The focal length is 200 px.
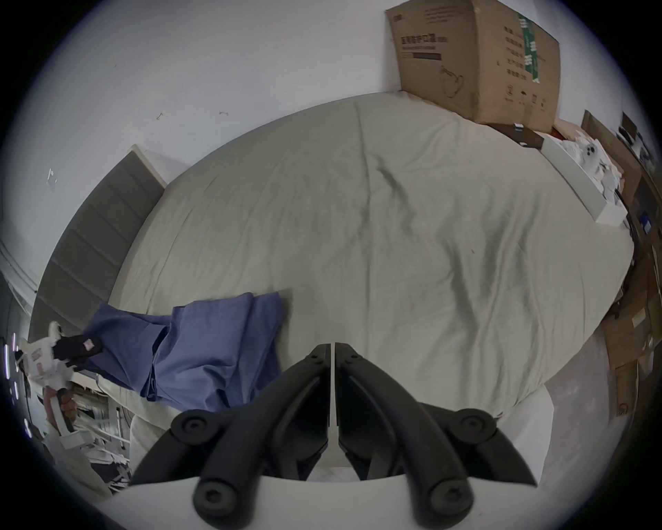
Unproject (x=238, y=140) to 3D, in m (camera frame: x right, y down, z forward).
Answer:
(-0.453, -0.613, 0.764)

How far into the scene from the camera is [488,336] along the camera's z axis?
150 mm

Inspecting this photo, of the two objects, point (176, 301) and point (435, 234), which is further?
point (176, 301)

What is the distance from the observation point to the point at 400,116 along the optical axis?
461mm

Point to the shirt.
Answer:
(200, 351)

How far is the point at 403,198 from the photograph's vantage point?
0.271 metres

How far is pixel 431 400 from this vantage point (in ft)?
0.452

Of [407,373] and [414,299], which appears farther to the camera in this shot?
[414,299]

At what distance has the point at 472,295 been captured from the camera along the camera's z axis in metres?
0.177

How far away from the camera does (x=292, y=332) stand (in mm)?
211

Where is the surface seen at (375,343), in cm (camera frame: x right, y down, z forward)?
(4.4, 7.8, 18.2)

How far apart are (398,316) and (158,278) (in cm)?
51.2

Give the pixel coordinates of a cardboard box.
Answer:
(476, 60)

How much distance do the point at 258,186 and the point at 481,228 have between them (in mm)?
441

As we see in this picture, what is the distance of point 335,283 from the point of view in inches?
8.96

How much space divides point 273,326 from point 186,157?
1.219 meters

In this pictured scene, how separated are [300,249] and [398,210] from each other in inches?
5.86

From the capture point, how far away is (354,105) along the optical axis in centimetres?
62.3

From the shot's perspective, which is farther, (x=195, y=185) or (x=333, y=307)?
(x=195, y=185)
